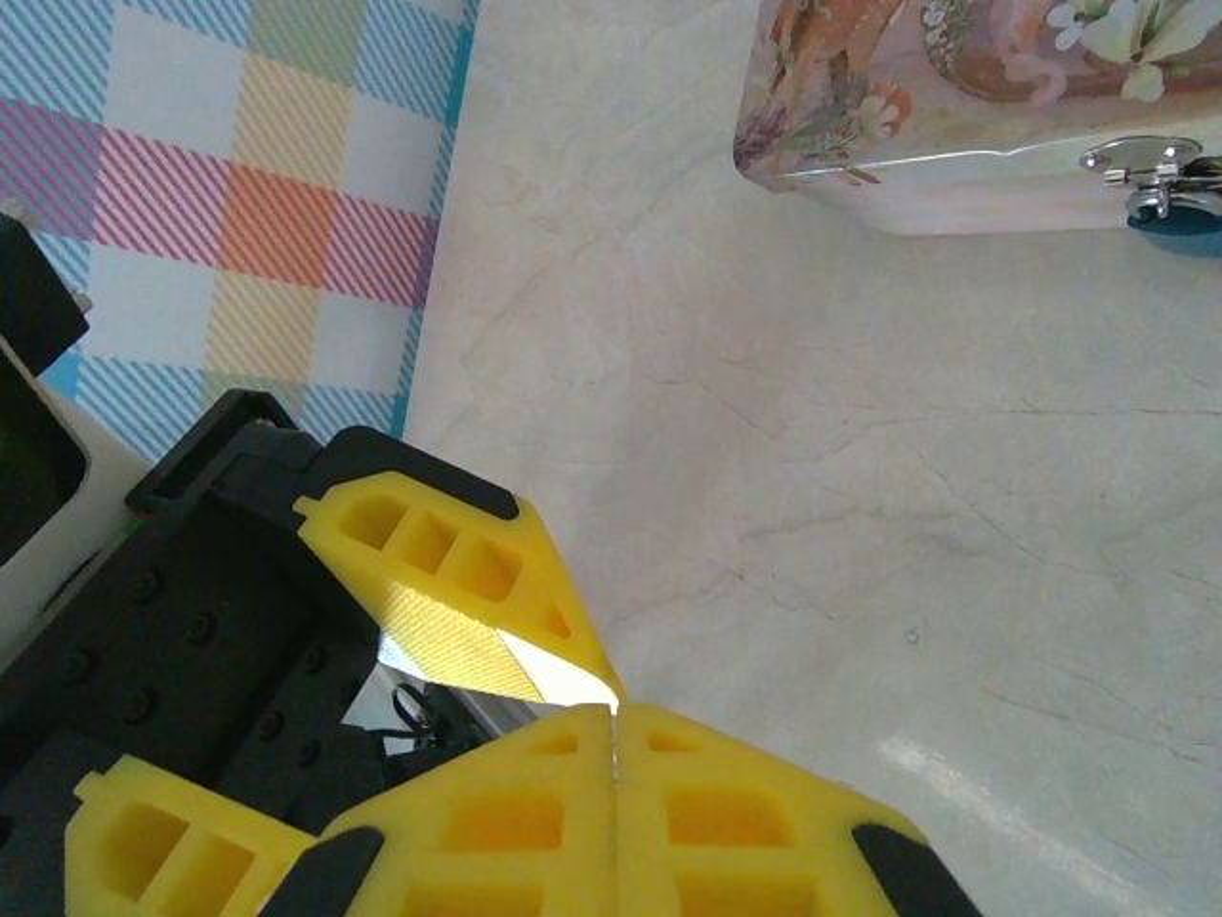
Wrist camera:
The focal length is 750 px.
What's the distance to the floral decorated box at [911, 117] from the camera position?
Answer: Somewhere near 205 mm.
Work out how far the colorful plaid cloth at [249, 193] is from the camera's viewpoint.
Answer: 627 mm or so.
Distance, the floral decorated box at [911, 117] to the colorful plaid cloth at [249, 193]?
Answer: It comes to 584 mm.
